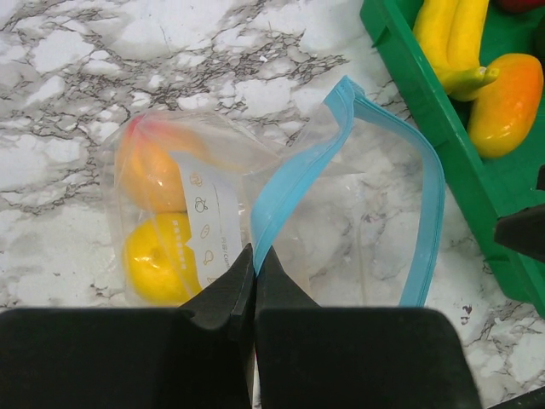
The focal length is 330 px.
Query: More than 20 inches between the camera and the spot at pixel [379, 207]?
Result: No.
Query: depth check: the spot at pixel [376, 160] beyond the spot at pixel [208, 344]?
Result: Yes.
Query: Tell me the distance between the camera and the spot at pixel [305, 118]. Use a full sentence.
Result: From the lens, the spot at pixel [305, 118] is about 13.5 inches away.
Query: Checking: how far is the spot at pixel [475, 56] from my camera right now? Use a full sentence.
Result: The spot at pixel [475, 56] has a depth from the camera of 13.1 inches.
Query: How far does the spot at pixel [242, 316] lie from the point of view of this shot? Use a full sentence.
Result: The spot at pixel [242, 316] lies at roughly 2.9 inches from the camera.
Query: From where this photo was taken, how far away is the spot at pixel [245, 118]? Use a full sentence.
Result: Looking through the camera, the spot at pixel [245, 118] is about 13.3 inches away.
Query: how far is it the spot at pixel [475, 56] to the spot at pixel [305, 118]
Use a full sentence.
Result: Between the spot at pixel [475, 56] and the spot at pixel [305, 118], the distance is 7.2 inches.
